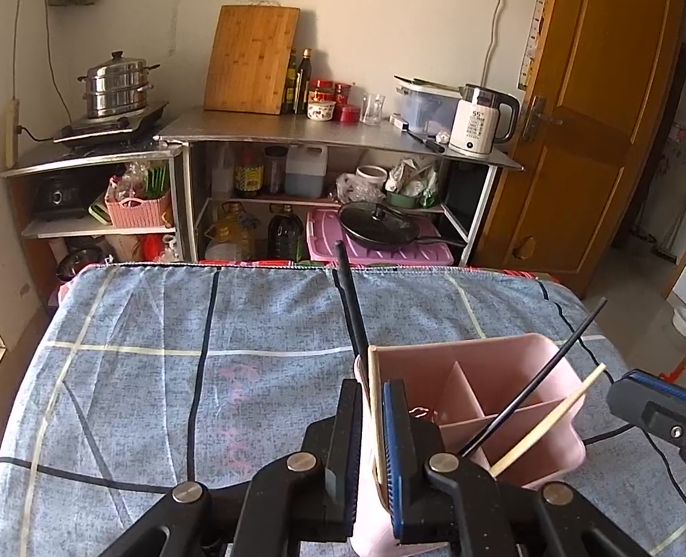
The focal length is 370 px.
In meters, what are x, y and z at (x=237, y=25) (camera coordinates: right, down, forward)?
(-0.421, -0.954, 1.118)

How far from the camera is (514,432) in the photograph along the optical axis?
0.213m

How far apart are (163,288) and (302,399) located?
238 millimetres

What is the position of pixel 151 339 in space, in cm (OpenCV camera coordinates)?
(-21.4, 6.4, 36.8)

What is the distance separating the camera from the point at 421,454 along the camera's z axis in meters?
0.082

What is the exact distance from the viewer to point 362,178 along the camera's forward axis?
4.763ft

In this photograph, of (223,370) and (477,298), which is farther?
(477,298)

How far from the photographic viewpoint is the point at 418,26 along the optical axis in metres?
1.223

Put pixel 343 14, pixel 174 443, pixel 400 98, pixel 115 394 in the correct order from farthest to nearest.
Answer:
1. pixel 400 98
2. pixel 343 14
3. pixel 115 394
4. pixel 174 443

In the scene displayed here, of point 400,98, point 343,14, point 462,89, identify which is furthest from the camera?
point 400,98

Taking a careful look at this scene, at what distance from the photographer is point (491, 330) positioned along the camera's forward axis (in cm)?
45.0

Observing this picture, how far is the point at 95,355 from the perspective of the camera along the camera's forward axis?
0.333 meters

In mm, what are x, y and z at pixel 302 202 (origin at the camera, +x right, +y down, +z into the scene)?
(-162, -300, 1447)

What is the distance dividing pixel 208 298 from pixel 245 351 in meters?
0.099

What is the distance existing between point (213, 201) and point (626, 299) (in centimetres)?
249.3

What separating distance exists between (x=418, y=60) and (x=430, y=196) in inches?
23.33

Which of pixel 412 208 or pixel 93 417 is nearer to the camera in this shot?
pixel 93 417

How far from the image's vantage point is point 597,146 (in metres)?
1.223

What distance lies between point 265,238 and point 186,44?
0.910 metres

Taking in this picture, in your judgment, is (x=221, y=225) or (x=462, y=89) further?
(x=221, y=225)

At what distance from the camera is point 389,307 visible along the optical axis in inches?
17.96

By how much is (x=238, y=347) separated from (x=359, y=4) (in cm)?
139.4

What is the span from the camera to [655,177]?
2297 mm
